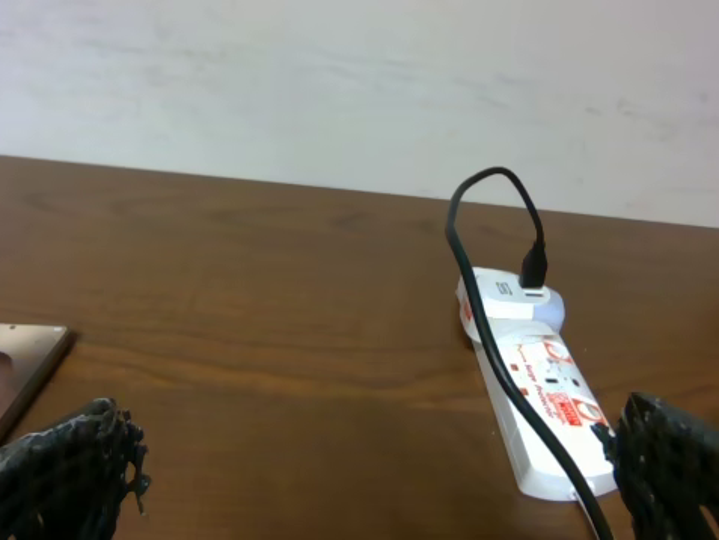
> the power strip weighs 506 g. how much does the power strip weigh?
the power strip weighs 506 g.
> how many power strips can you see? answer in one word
one
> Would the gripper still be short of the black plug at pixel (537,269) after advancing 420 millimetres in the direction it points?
No
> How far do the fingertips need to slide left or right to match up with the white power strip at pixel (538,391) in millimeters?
106 to the right
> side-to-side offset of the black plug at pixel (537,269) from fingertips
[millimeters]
121 to the right
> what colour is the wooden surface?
the wooden surface is brown.
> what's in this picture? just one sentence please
a white power strip with a black cable plugged in at its far end sits on a brown wooden surface, with a metallic object at the left edge and dark gripper fingers in the lower corners.
